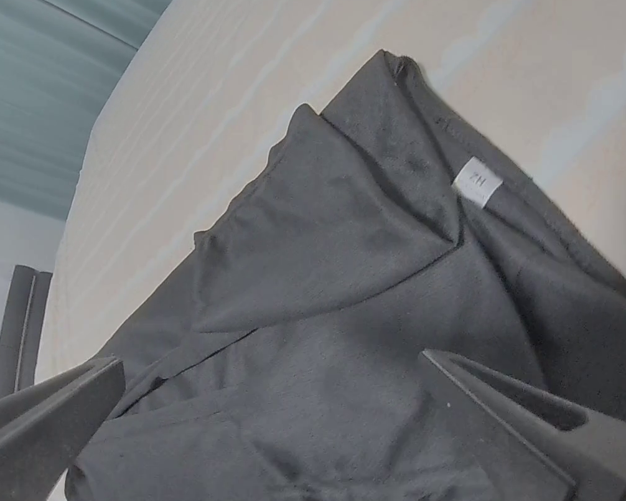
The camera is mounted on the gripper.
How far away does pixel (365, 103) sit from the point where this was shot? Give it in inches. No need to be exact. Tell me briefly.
From where the picture was taken, pixel (365, 103) is about 7 inches away.
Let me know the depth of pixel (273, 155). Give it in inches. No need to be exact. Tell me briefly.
Pixel (273, 155) lies at roughly 9 inches from the camera.
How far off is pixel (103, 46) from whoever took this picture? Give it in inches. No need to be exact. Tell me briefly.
The camera sees pixel (103, 46) at a depth of 45 inches.
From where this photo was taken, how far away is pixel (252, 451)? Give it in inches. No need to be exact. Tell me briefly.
Along the camera's viewing axis, pixel (252, 451) is 7 inches out.
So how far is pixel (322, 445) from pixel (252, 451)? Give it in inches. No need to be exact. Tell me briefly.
The direct distance between pixel (322, 445) and pixel (252, 451) works out to 2 inches.
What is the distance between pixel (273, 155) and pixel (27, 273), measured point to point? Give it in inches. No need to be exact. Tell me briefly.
Between pixel (273, 155) and pixel (27, 273), the distance is 98 inches.
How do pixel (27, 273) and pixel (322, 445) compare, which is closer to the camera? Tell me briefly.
Comparing pixel (27, 273) with pixel (322, 445), the nearer to the camera is pixel (322, 445).
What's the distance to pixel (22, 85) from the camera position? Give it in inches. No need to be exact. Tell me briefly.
Pixel (22, 85) has a depth from the camera of 43 inches.
